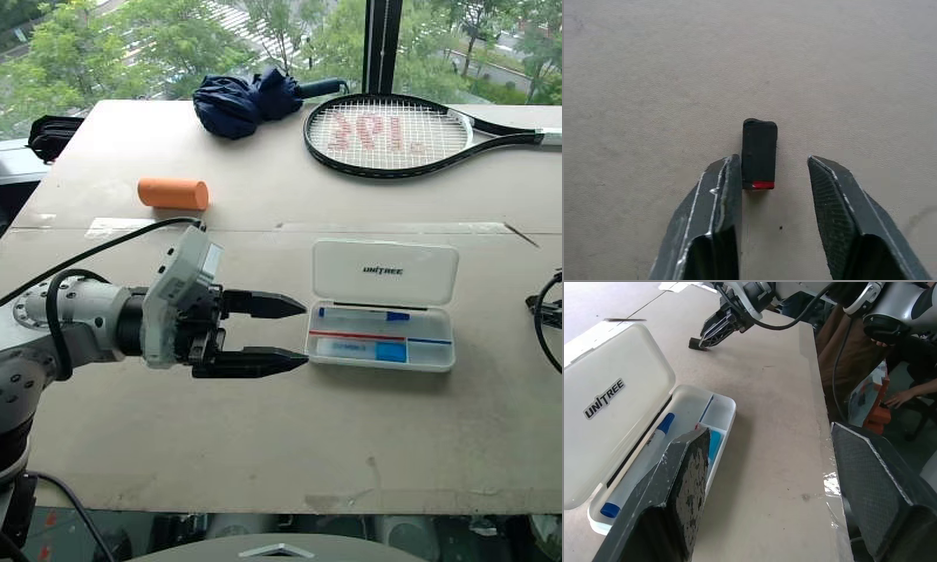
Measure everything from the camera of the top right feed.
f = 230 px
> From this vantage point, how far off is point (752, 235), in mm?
I'd say 106 mm.
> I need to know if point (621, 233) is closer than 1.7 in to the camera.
No.
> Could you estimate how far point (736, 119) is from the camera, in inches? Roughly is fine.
Roughly 5 in.
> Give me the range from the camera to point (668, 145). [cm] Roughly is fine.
About 11 cm.
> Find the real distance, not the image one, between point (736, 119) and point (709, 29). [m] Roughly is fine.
That's roughly 0.06 m.
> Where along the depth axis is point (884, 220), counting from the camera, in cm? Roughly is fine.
The depth is 6 cm.
